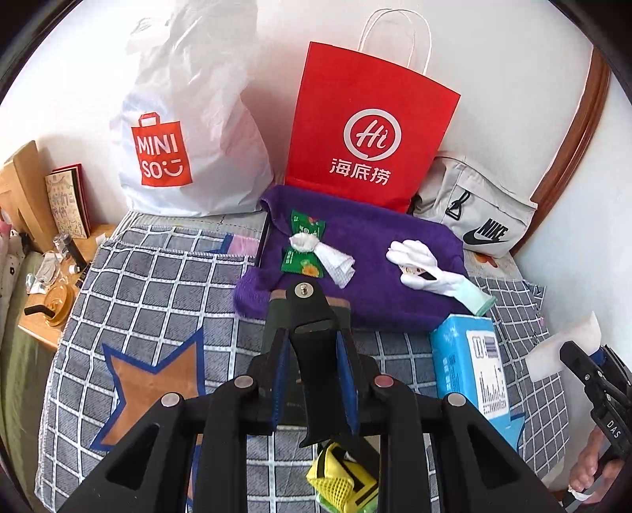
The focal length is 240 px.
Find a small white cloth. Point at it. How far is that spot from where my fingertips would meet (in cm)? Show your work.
Where the fingertips would meet: pixel (311, 337), depth ≈ 13.1 cm
Small white cloth: pixel (328, 257), depth ≈ 31.2 cm
Forward = object depth − fingertip depth = 31.2 − 13.1 = 18.1 cm
Right of the fingertips ≈ 2.1 cm
Down from the fingertips ≈ -5.7 cm
Straight-line distance = √(forward² + right² + down²) = √(18.1² + 2.1² + (-5.7)²) = 19.1 cm
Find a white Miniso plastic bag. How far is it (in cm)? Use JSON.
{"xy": [190, 146], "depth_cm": 22.2}
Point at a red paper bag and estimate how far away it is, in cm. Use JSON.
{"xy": [367, 130], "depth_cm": 29.6}
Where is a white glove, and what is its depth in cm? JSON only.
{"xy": [419, 261], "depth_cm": 35.0}
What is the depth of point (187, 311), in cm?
25.3
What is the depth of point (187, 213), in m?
0.32
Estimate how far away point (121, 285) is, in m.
0.24
